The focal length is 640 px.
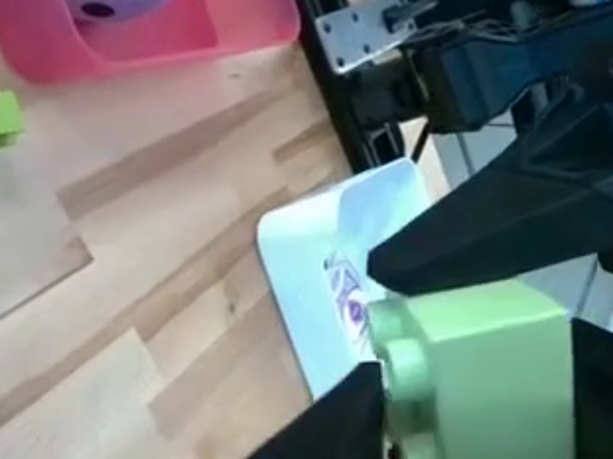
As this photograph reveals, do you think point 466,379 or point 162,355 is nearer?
point 466,379

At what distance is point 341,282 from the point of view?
0.517m

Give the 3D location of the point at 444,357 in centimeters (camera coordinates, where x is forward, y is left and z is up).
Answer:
(7.9, -1.8, -1.6)

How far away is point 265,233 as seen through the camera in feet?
1.578

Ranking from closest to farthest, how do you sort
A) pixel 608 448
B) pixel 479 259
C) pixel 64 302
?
pixel 608 448 < pixel 479 259 < pixel 64 302

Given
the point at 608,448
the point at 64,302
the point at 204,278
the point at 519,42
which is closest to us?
the point at 608,448

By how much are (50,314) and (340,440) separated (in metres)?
0.317

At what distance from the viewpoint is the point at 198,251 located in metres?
0.444

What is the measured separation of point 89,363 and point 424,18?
53.3cm

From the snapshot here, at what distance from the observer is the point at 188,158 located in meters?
0.453

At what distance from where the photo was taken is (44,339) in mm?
354

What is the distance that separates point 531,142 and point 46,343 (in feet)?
0.996

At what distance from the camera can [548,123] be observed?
0.124 meters

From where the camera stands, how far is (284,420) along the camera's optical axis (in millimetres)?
478

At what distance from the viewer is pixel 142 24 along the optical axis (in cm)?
43.8

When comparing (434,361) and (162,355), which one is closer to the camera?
(434,361)

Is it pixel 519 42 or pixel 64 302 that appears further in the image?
pixel 519 42

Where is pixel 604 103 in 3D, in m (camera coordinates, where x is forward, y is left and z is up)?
(0.126, -0.062, 0.026)

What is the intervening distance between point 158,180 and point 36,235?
90 mm

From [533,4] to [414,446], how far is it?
943 millimetres

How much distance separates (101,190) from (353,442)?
0.348 metres

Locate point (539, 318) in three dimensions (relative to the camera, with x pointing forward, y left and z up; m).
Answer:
(0.079, -0.030, -0.011)

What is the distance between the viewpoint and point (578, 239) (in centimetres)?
9.8
